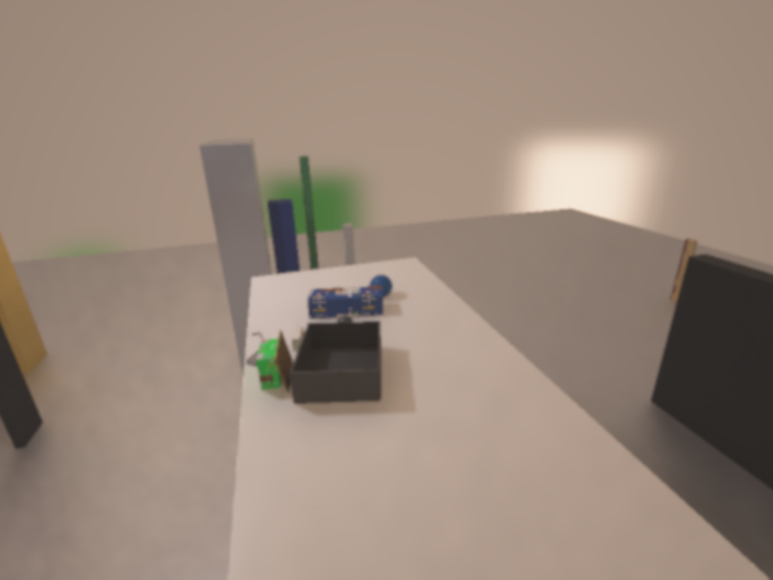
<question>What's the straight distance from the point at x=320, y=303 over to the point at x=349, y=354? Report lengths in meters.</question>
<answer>~0.197 m</answer>
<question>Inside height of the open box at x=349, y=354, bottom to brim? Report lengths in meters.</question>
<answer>~0.062 m</answer>
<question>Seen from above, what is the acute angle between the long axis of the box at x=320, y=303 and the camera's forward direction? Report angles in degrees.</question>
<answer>~87 degrees</answer>
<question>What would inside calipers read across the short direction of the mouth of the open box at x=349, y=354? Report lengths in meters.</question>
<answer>~0.150 m</answer>
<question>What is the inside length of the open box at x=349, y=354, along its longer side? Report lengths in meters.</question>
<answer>~0.172 m</answer>
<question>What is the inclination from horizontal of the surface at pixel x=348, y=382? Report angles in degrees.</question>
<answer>~90 degrees</answer>
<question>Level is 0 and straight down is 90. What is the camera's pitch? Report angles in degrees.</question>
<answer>~24 degrees</answer>
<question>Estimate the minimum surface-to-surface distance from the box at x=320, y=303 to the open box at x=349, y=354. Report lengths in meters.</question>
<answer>~0.141 m</answer>
